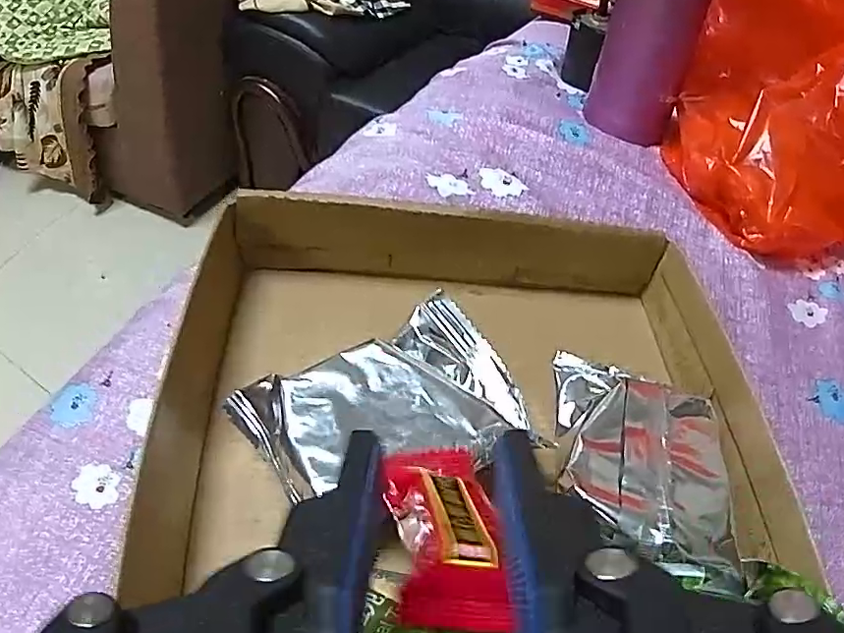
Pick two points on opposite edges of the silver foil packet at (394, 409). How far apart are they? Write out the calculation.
Physical size ~ 8.4 cm
Endpoints: (274, 468), (499, 358)
Size in the image = sqrt((499 - 274)**2 + (468 - 358)**2) = 250 px
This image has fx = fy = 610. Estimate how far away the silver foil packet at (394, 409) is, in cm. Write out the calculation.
Distance from the camera = focal length * physical size / size in the image = 610 * 8.4 / 250 = 20.5 cm
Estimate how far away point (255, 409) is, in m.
0.195
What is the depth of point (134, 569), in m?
0.135
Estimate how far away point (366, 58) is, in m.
1.214
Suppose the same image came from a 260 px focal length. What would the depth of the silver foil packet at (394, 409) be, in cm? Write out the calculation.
Distance from the camera = focal length * physical size / size in the image = 260 * 8.4 / 250 = 8.7 cm
